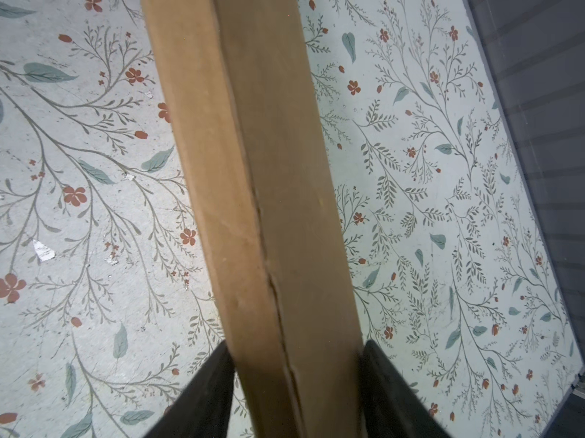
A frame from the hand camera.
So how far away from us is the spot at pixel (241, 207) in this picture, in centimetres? about 7 centimetres
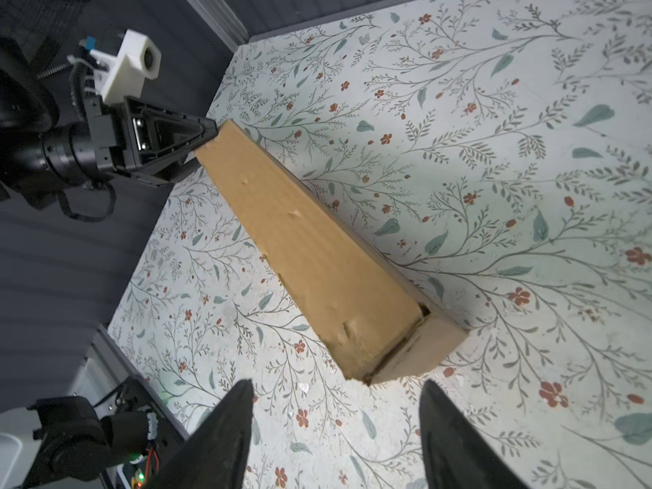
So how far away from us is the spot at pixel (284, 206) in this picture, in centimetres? about 21 centimetres
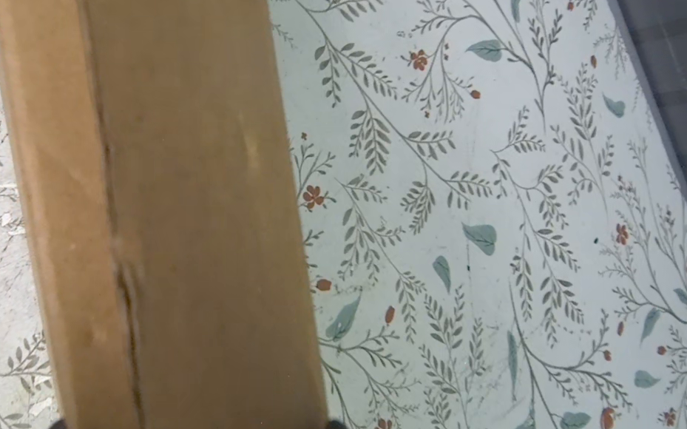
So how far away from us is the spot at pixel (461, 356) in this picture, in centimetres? about 36 centimetres
